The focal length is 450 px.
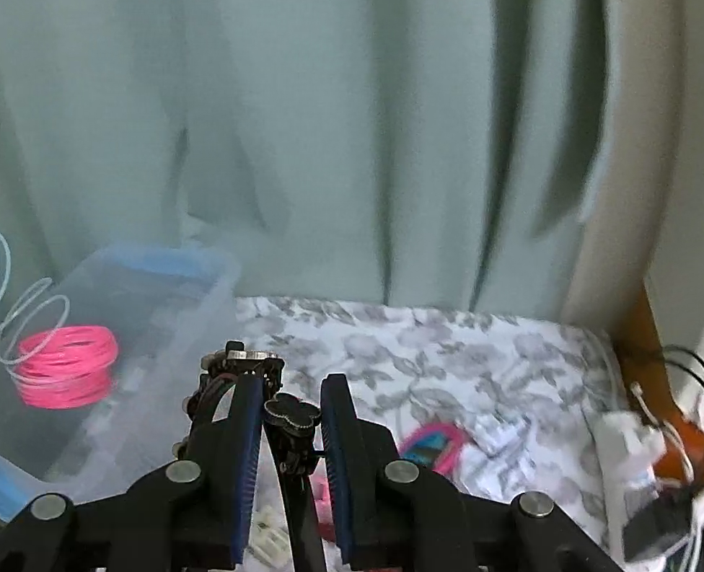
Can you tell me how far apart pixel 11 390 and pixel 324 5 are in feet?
1.640

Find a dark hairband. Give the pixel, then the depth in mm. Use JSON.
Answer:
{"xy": [298, 489], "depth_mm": 109}

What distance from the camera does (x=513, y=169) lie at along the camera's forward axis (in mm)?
411

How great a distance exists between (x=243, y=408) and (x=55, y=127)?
495mm

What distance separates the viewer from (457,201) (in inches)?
17.64

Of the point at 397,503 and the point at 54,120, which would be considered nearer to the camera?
the point at 397,503

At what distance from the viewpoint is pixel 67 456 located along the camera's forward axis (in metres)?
0.408

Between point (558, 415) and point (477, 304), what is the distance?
178mm

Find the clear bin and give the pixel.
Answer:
[139, 332]

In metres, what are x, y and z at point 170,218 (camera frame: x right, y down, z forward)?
(-0.243, -0.092, 0.559)

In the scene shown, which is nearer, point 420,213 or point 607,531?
point 607,531

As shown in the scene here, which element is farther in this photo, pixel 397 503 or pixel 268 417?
pixel 268 417

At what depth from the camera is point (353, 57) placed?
41.4cm

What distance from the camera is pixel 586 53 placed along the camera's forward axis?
0.326m

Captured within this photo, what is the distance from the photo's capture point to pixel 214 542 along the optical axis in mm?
64

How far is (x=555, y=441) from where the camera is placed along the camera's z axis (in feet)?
1.340

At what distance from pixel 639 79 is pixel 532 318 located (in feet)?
1.085

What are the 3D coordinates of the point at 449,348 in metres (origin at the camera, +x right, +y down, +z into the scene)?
(0.121, 0.076, 0.532)

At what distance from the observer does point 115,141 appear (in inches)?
17.76
